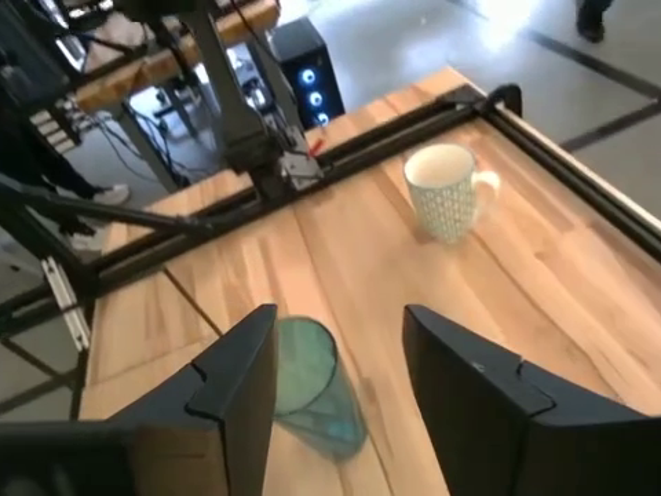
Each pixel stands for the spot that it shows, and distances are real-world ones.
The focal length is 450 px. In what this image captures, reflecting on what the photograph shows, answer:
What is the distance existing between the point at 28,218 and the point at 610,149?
195.9cm

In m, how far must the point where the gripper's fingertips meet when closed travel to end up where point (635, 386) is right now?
0.437

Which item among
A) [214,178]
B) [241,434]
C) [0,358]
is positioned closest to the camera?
[241,434]

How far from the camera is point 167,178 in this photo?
1789mm

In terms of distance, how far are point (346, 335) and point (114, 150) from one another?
249.1 centimetres

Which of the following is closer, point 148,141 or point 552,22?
point 148,141

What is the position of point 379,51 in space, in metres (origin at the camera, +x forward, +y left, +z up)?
(2.913, -0.313, 1.270)

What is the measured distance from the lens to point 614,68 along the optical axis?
2.108 metres

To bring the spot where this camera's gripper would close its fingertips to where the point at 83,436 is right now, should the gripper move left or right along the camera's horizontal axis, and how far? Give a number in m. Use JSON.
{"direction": "left", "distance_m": 0.025}

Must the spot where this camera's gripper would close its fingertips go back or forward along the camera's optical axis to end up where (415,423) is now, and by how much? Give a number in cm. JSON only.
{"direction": "forward", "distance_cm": 35.4}

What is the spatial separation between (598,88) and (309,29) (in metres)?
1.346

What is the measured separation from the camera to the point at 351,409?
410mm

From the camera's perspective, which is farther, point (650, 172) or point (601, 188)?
point (650, 172)

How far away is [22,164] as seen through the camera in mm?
1645

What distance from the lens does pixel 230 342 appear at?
3.21 inches

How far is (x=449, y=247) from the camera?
0.600 m

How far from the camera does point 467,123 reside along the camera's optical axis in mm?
757

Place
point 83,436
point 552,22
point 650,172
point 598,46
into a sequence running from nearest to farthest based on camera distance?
point 83,436
point 650,172
point 598,46
point 552,22

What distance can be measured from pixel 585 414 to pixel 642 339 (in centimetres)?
48.1

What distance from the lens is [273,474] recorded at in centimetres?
46.9

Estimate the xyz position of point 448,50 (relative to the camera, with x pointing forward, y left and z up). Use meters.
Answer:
(2.659, -0.688, 1.161)

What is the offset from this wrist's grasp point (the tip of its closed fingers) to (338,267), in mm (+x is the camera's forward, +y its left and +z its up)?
(524, -4, -10)

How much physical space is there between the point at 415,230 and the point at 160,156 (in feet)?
4.628

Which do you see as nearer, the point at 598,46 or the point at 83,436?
the point at 83,436

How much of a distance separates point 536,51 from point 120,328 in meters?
2.487

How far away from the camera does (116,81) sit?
1.465 m

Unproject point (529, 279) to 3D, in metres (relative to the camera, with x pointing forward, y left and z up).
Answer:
(0.533, -0.231, -0.036)
